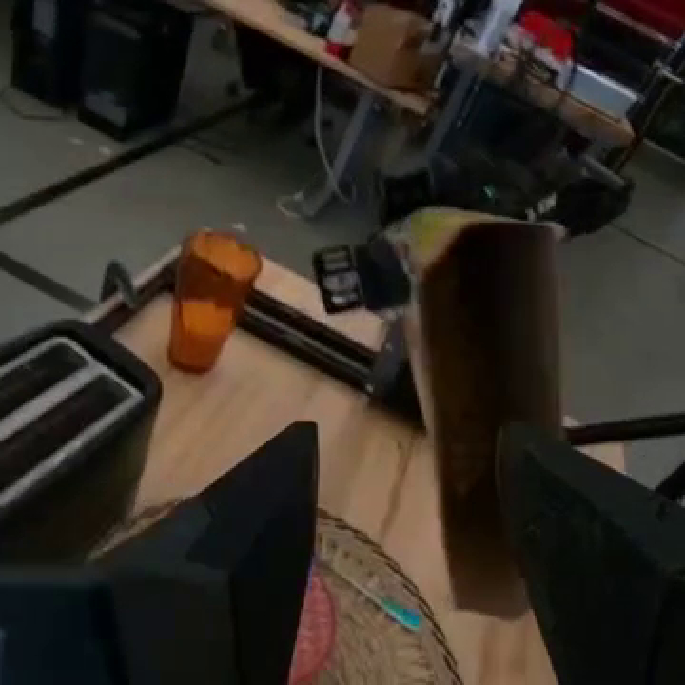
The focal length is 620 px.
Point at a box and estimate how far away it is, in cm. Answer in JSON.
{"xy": [392, 29], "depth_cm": 253.1}
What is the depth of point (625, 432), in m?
0.775
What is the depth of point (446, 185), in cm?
58.7
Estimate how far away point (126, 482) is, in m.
0.532
